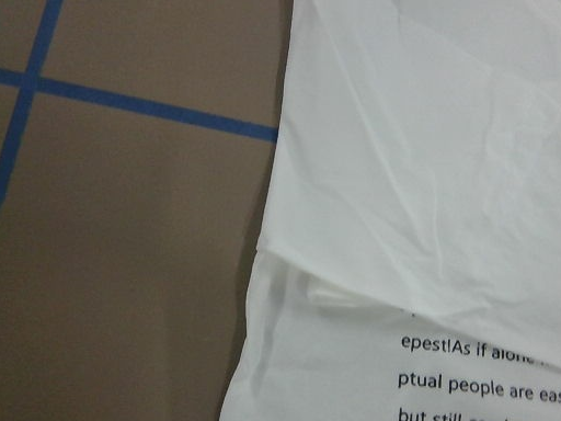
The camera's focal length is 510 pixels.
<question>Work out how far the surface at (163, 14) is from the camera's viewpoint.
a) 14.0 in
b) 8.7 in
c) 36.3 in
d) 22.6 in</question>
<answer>a</answer>
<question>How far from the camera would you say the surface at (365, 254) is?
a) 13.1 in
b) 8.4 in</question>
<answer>a</answer>
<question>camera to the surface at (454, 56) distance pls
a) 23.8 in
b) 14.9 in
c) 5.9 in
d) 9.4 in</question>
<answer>b</answer>
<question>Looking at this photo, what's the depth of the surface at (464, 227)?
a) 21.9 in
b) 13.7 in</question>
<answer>b</answer>
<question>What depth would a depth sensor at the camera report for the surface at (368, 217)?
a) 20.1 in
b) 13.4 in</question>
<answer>b</answer>
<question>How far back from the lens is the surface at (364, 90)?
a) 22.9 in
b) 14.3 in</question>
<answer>b</answer>
